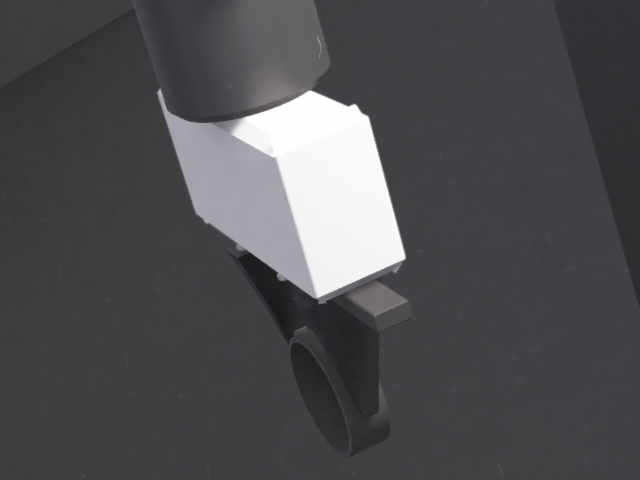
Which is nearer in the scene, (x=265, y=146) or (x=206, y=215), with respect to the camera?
(x=265, y=146)

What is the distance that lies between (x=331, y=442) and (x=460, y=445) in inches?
52.38

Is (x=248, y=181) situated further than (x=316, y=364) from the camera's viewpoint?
No

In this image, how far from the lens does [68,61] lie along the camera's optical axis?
110.19 inches

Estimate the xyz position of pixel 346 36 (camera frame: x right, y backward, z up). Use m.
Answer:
(0.044, -2.555, 0.336)

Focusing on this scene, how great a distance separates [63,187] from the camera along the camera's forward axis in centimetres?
250.3

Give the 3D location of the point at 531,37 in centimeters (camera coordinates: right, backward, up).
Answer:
(32.5, -238.0, 31.2)

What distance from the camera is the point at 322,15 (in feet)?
8.621

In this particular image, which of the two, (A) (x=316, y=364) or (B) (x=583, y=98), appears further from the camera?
(B) (x=583, y=98)

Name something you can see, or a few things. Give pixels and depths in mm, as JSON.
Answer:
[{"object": "cap", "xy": [327, 402], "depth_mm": 523}]

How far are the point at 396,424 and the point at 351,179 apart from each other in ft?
4.834

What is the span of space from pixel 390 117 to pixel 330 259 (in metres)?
1.927

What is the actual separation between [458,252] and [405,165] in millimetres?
225

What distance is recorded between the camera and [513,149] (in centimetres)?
219.5

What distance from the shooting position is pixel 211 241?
2269mm

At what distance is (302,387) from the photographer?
52.2 cm

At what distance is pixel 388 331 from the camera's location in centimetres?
200.6

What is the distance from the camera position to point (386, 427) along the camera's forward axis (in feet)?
1.619
